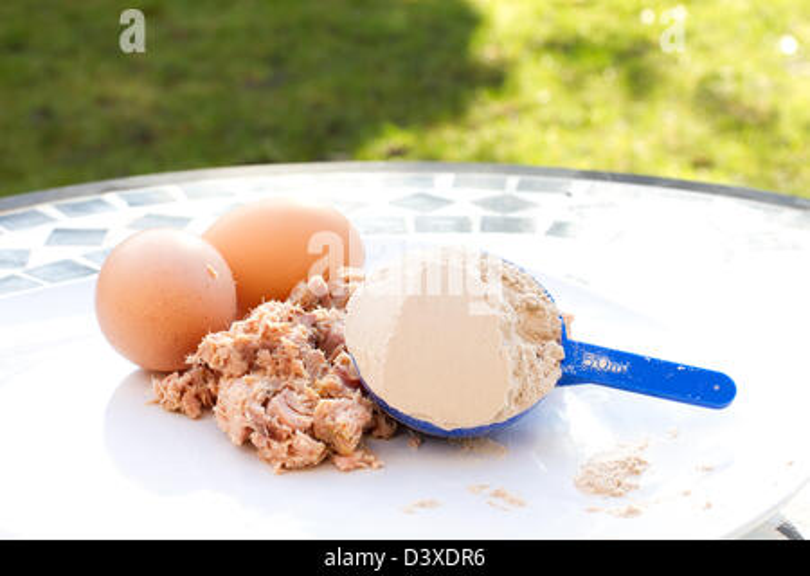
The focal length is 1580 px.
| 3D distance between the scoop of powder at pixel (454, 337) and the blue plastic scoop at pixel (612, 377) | 5.3 cm. |
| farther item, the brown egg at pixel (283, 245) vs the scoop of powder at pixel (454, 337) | The brown egg. |
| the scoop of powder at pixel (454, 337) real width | 6.5 cm. |
